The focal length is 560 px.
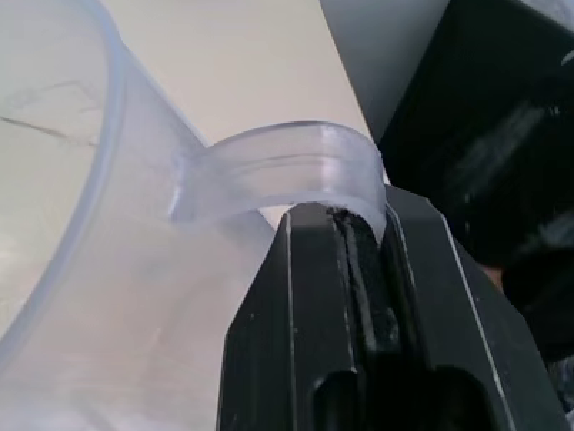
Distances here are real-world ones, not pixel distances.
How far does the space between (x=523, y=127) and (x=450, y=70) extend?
20.3 cm

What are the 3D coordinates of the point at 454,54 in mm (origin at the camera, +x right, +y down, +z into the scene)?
(238, -227, 791)

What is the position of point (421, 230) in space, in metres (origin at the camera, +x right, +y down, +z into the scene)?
(0.017, 0.002, 0.072)

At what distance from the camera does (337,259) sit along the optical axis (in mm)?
67

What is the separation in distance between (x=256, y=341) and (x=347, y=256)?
1.7 cm

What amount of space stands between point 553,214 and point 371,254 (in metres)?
0.645

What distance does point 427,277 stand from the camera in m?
0.065

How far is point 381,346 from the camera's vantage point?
0.197 ft

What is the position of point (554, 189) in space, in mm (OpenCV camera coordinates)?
(307, -30, 630)

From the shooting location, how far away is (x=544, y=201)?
63.9 centimetres

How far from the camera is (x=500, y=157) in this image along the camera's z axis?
25.82 inches

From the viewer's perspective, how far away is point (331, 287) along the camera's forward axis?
6.4cm

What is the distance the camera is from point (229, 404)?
59 millimetres

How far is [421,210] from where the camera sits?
0.076 metres

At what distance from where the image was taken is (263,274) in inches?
2.68
